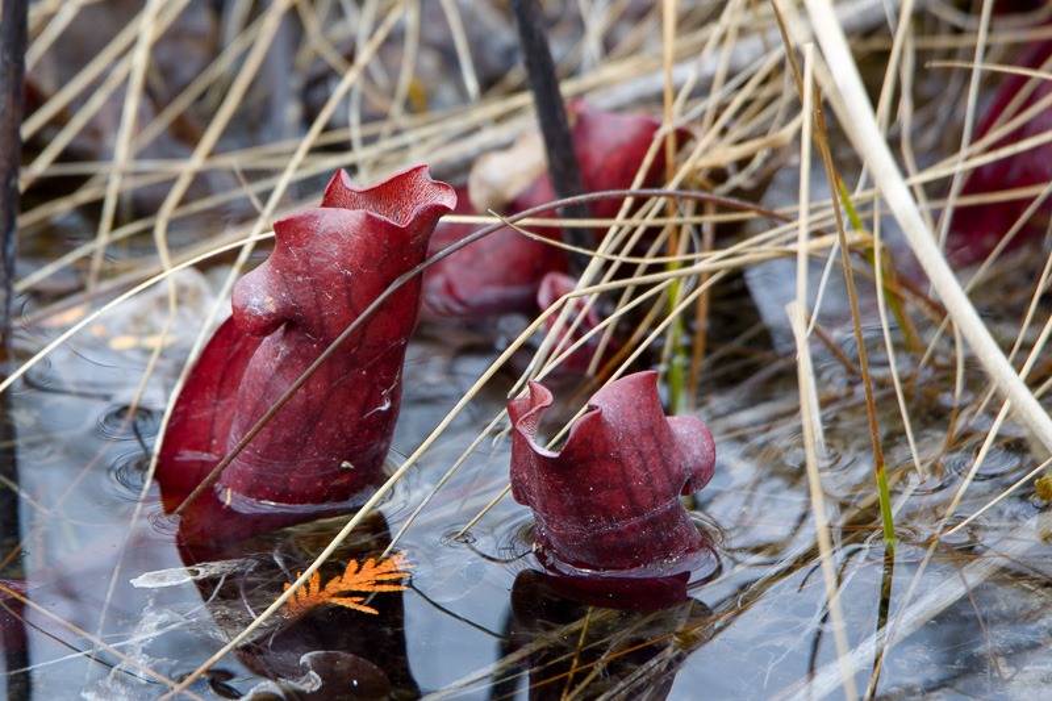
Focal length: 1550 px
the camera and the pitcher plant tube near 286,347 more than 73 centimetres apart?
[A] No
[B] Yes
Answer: [A]
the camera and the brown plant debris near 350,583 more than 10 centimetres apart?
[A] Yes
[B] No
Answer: [A]
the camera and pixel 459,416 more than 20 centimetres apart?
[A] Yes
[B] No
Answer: [A]
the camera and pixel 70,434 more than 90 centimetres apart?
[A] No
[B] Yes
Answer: [A]
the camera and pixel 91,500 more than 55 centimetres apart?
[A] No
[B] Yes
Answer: [A]
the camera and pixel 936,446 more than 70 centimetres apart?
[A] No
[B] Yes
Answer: [A]
